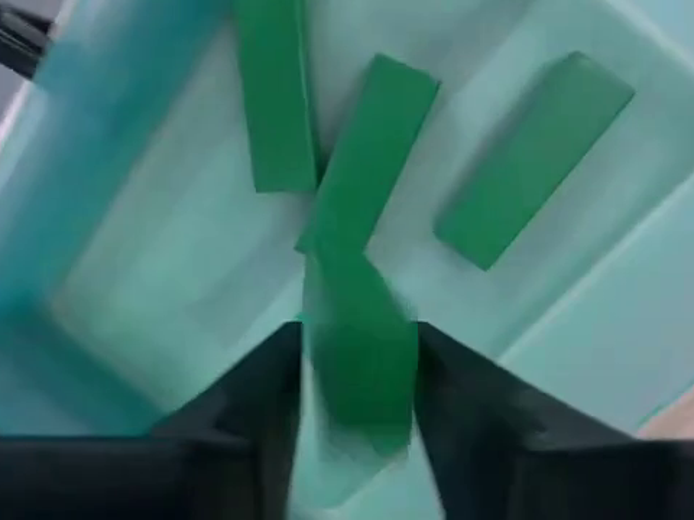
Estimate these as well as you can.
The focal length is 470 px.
Depth-wise, of the point at (54,353) and the point at (396,370), the nearer is the point at (396,370).
Seen from the camera, of the point at (297,70) and the point at (496,367) the further one is the point at (297,70).
The camera's distance to the point at (263,262) comes out to 7.7 inches.
From the lens, the point at (88,276) is about 8.0 inches away.
Measured from the camera, the point at (365,123) is 6.4 inches away.
